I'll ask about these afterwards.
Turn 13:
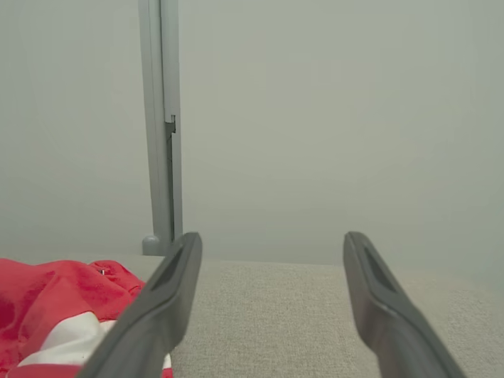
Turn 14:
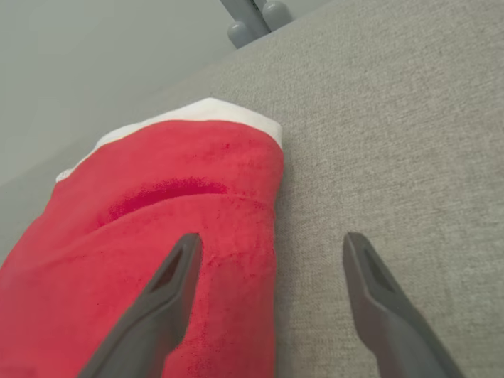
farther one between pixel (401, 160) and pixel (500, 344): pixel (401, 160)
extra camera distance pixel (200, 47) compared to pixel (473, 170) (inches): 21.4
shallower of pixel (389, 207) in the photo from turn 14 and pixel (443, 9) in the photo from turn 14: pixel (389, 207) in the photo from turn 14
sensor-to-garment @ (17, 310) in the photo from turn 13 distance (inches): 8.4
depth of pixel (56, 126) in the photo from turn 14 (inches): 34.0
